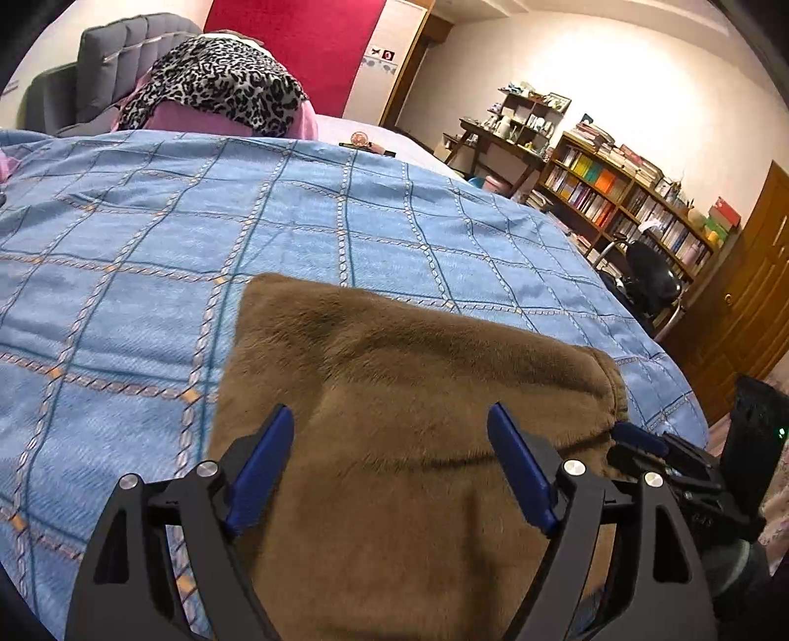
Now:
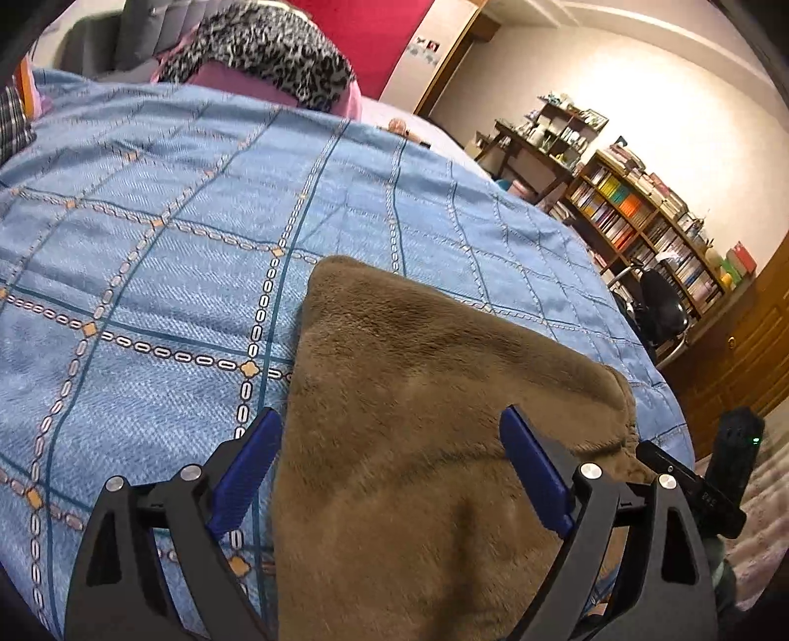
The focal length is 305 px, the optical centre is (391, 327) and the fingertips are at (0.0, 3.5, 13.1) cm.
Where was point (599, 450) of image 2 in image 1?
[584, 440]
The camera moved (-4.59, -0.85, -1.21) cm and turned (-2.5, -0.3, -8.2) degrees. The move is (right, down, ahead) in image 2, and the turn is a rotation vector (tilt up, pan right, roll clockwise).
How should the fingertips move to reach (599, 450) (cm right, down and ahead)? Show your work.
In image 1: (584, 440)
Lens distortion: too large to triangulate
Depth ≈ 16.5 cm
Right of the camera ≈ 14.6 cm
Down from the camera ≈ 8.7 cm
Offset = (right, down, depth) − fingertips = (14.6, 8.7, 16.5) − (0.0, 3.5, 13.1) = (14.6, 5.2, 3.4) cm
Would closing now pinch that exact spot? no
